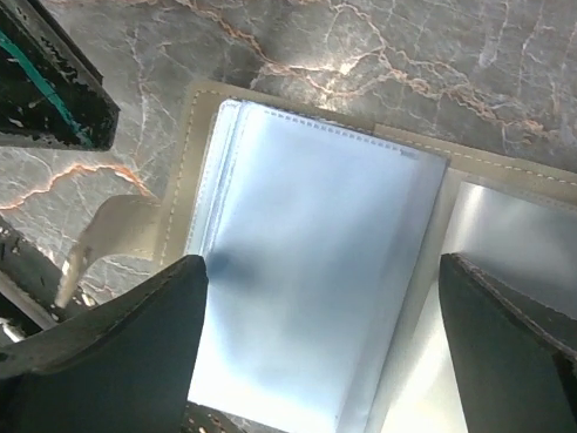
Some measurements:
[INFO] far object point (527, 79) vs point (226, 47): point (226, 47)
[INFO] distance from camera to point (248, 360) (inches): 6.2
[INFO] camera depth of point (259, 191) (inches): 5.9
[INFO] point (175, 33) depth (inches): 6.9
